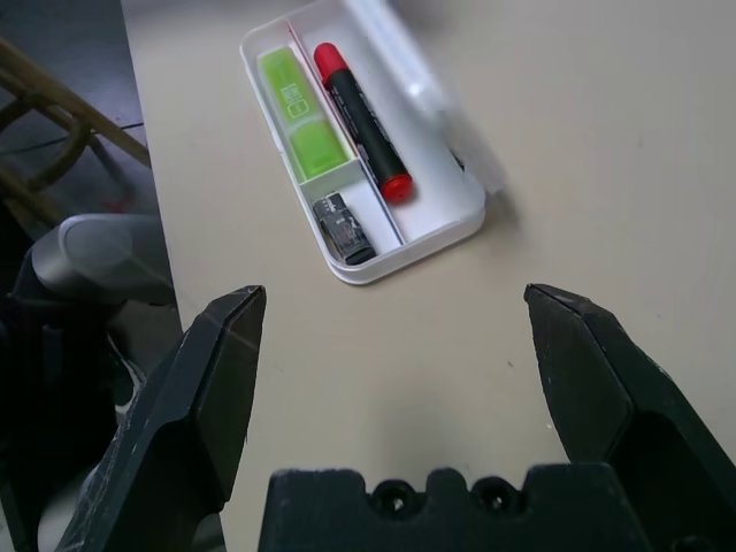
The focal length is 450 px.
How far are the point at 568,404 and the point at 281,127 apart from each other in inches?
9.41

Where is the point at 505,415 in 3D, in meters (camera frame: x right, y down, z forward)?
(0.061, 0.060, 0.191)

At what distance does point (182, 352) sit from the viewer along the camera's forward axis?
88 mm

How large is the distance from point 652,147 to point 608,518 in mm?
229

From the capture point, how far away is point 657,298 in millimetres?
198

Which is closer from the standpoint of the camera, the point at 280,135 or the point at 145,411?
the point at 145,411

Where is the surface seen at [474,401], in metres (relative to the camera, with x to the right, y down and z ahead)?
(0.049, 0.055, 0.196)

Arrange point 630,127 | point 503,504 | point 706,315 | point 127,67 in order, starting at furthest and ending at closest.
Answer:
point 127,67 > point 630,127 > point 706,315 > point 503,504

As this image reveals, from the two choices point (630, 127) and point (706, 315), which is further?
point (630, 127)

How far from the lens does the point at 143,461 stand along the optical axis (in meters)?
0.068

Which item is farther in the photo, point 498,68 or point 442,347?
point 498,68

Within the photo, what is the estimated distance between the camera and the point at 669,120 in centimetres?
23.3

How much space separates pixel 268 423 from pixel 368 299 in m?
0.075

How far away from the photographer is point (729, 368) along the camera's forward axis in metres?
0.182

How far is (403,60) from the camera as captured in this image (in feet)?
0.904

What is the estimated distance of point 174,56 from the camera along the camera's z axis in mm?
334

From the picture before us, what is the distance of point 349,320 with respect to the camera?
0.223 metres

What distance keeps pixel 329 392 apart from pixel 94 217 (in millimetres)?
350

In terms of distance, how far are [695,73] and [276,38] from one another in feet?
0.831

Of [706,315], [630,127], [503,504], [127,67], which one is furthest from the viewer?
[127,67]

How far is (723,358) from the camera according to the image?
0.602 feet

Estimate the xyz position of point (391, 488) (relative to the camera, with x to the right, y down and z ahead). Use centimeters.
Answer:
(0.4, 3.0, 6.3)

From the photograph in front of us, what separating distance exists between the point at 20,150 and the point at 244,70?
4.823ft
